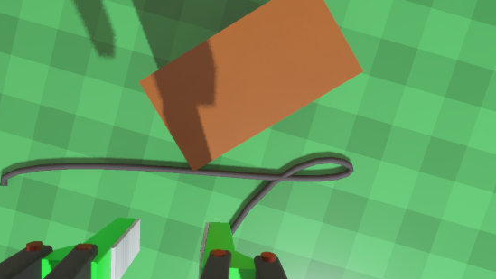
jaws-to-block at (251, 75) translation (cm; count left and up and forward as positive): (-3.5, 7.0, 1.8)
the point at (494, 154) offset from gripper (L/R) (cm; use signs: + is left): -19.8
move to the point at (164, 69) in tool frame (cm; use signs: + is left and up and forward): (0.6, 7.3, 1.9)
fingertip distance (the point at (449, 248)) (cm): 19.4
